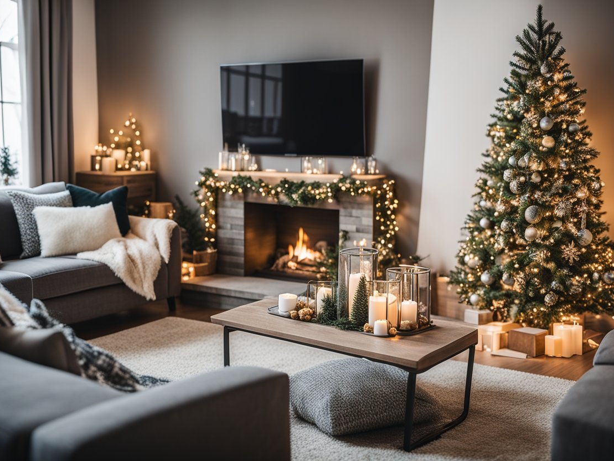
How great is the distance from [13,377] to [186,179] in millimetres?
4586

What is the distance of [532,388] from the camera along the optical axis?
343cm

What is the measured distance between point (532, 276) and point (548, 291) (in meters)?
0.13

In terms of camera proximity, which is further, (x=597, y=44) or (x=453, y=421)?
(x=597, y=44)

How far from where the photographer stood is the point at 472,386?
3460 millimetres

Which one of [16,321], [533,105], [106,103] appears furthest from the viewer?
[106,103]

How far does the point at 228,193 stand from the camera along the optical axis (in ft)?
18.2

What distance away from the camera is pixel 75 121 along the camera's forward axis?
20.2 feet

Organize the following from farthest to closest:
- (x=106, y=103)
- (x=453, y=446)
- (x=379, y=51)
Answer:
(x=106, y=103) → (x=379, y=51) → (x=453, y=446)

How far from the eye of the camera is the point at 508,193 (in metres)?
4.17

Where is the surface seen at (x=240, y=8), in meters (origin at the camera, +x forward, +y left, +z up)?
(5.63, 0.58, 1.93)

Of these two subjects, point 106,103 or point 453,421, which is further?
point 106,103

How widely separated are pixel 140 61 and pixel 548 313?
14.1ft

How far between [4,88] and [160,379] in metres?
4.63

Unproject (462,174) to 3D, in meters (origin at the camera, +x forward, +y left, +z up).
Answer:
(4.82, -1.15, 0.41)

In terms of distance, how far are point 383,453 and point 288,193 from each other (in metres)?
2.85

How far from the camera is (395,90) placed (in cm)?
501

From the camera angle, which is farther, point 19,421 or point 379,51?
point 379,51

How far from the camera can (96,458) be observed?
1.30 meters

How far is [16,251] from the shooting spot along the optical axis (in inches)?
176

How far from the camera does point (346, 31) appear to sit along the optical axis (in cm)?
515

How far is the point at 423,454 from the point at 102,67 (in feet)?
16.8

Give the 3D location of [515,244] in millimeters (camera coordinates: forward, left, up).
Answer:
(4262, -1359, -92)
